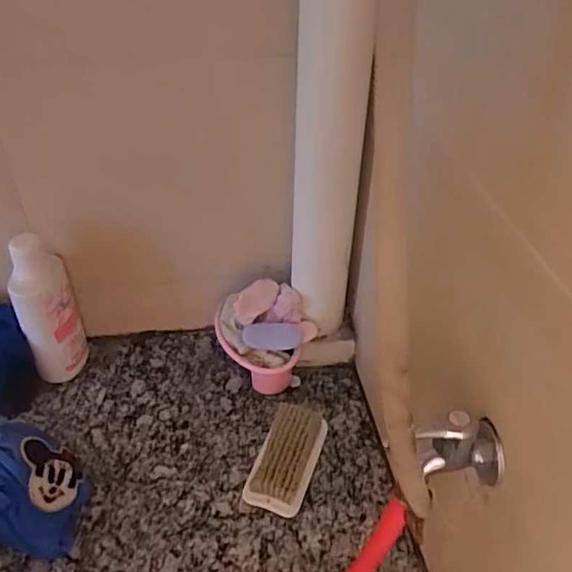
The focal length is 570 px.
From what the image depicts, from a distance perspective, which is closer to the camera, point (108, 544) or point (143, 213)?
point (108, 544)

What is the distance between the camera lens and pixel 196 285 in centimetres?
80.4

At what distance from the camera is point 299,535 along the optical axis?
625mm

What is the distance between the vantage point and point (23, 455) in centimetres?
58.4

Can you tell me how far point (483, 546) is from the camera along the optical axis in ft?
1.518

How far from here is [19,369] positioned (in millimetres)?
718

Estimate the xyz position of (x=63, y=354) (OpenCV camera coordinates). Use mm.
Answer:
(-291, 89, 738)

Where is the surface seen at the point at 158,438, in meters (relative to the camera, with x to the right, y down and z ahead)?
(-0.160, 0.192, 0.713)

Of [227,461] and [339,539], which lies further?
[227,461]

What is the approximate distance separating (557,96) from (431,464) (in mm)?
264

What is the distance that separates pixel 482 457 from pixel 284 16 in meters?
0.435

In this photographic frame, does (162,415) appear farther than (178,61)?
Yes

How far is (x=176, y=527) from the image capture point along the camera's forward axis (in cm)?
62.5

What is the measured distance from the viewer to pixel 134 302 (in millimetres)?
796

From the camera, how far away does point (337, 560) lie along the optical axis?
0.605m

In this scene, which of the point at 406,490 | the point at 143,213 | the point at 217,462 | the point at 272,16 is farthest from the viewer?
the point at 143,213

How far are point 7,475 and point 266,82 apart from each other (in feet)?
1.612

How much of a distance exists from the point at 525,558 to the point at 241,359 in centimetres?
41.5

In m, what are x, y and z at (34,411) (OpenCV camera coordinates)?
(-0.327, 0.164, 0.737)

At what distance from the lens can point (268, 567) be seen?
59.7 cm

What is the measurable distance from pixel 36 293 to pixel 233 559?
0.378 m

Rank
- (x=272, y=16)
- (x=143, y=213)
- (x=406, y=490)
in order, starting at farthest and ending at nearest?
1. (x=143, y=213)
2. (x=272, y=16)
3. (x=406, y=490)

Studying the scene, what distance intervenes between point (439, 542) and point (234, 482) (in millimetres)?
243
